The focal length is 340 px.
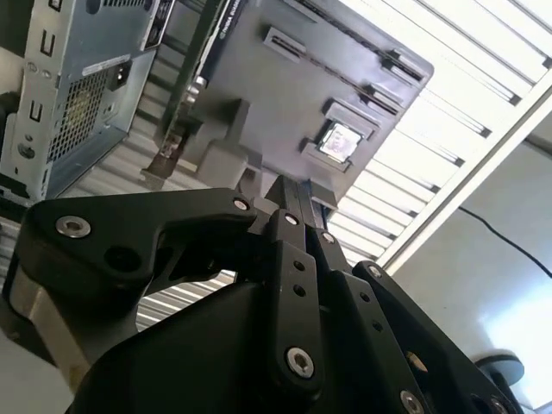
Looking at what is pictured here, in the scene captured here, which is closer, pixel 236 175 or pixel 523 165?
pixel 236 175

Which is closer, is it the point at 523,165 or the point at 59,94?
the point at 59,94

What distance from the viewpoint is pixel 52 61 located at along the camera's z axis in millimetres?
167

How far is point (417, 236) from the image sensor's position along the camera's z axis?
432 millimetres

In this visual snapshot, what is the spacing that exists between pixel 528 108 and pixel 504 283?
3.567 ft

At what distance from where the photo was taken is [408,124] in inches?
14.02

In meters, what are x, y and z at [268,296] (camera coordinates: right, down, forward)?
(-0.002, 0.021, 0.080)

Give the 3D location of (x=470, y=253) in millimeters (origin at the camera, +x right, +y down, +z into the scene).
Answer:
(632, 151, 1097)

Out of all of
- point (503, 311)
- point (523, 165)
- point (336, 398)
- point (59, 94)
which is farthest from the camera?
point (503, 311)

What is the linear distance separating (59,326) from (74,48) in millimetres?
160

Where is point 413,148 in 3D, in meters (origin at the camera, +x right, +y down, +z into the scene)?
(0.150, -0.063, 0.370)

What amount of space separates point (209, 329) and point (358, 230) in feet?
1.246

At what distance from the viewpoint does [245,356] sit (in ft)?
0.220

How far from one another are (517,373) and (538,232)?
4.844 ft

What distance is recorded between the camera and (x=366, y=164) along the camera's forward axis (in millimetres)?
373

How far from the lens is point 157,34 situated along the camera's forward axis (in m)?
0.290

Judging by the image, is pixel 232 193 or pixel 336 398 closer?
pixel 336 398

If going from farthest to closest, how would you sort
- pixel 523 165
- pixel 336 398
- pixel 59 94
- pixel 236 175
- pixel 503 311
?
pixel 503 311 → pixel 523 165 → pixel 236 175 → pixel 59 94 → pixel 336 398

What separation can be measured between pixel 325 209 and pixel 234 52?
18.0cm

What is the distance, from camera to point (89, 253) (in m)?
0.066

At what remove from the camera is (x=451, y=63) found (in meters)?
0.325

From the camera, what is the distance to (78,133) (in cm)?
26.9

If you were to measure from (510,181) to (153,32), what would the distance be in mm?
727
